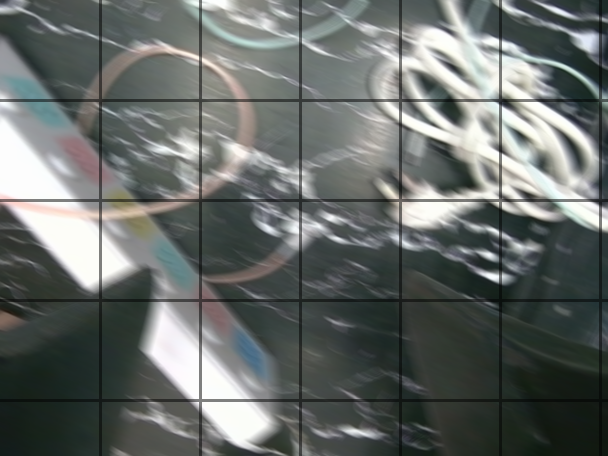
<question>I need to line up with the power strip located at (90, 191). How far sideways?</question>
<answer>104 millimetres left</answer>
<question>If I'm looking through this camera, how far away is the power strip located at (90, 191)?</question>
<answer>about 228 millimetres</answer>
